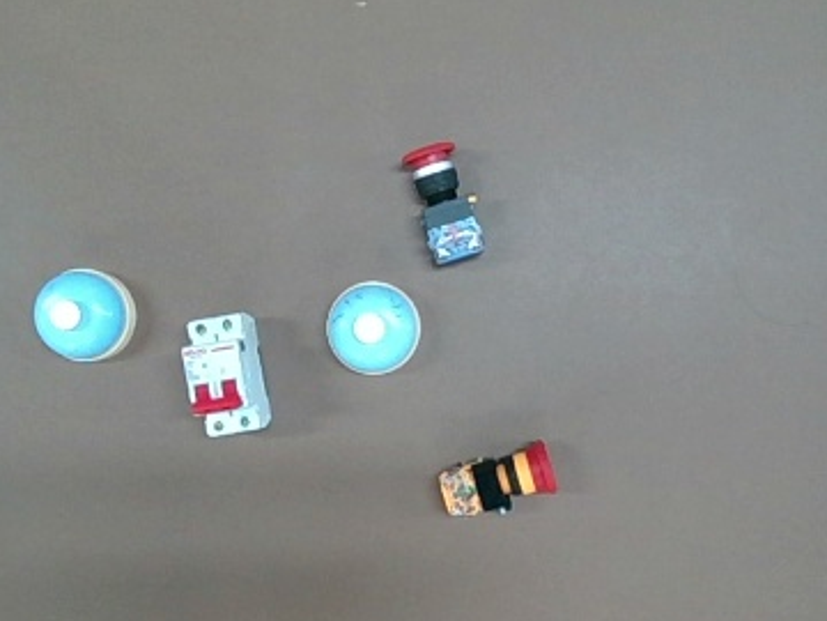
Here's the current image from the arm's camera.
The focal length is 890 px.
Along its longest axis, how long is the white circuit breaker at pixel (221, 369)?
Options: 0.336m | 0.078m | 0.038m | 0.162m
0.078m
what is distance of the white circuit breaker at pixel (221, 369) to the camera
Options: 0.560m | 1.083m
0.560m
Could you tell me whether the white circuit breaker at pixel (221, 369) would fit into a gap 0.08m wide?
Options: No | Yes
Yes
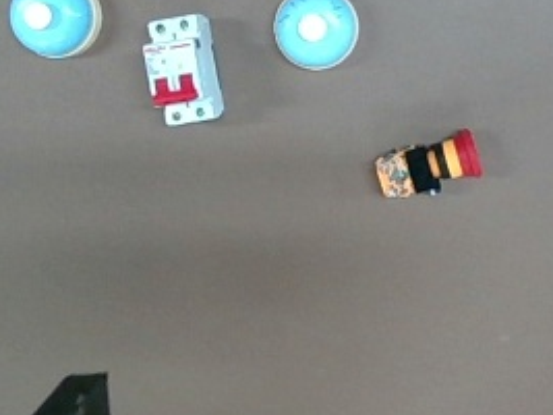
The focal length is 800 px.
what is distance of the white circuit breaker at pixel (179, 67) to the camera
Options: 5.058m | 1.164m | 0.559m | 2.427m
0.559m
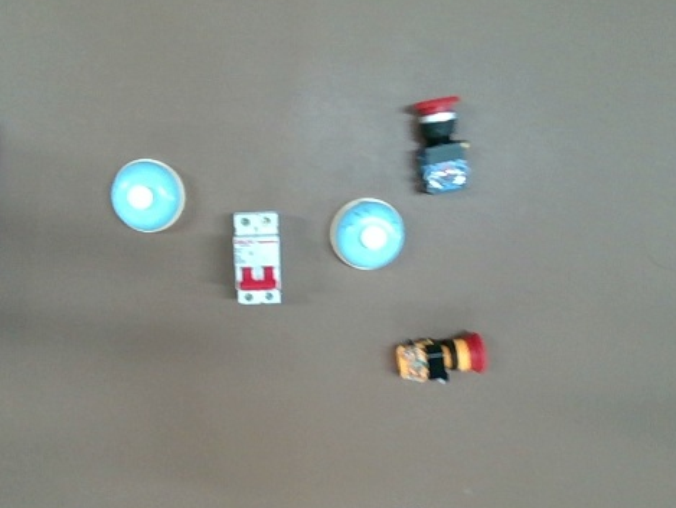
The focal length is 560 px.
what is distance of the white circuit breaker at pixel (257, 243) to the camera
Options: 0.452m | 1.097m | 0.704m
0.452m
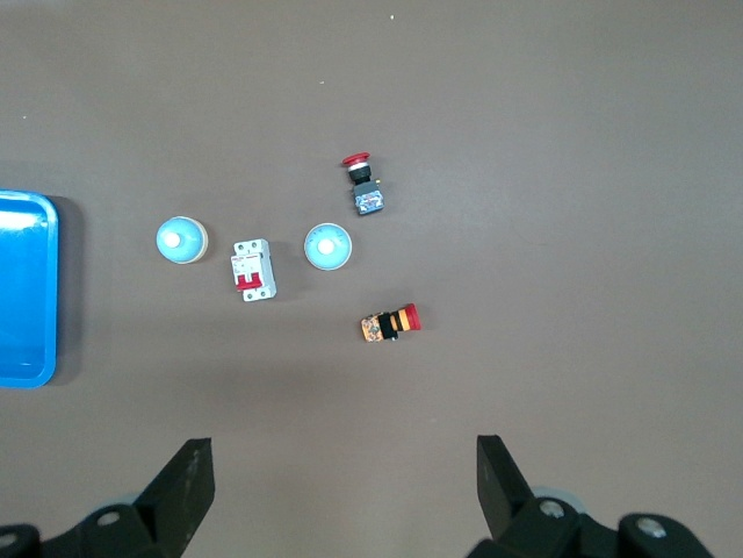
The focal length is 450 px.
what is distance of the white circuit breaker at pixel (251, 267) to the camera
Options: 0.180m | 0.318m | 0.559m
0.559m
